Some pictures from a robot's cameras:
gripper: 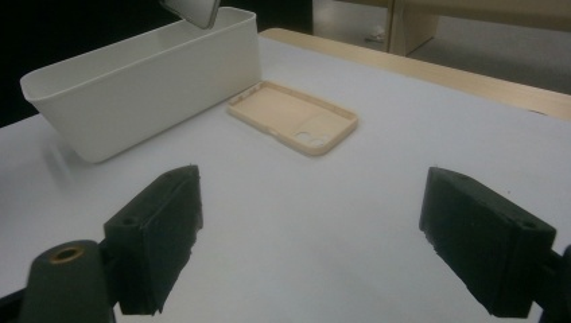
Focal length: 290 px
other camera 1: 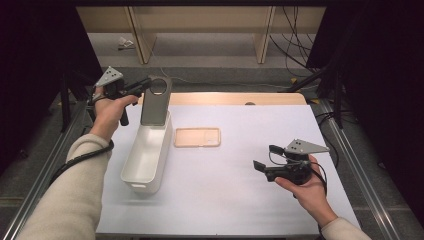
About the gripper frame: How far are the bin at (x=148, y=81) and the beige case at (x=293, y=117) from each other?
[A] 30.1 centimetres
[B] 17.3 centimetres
[B] 17.3 centimetres

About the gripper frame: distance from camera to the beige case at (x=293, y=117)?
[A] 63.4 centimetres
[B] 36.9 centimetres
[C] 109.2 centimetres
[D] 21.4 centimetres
[B] 36.9 centimetres

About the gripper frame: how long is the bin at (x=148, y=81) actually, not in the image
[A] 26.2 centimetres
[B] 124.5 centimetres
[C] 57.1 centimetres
[A] 26.2 centimetres

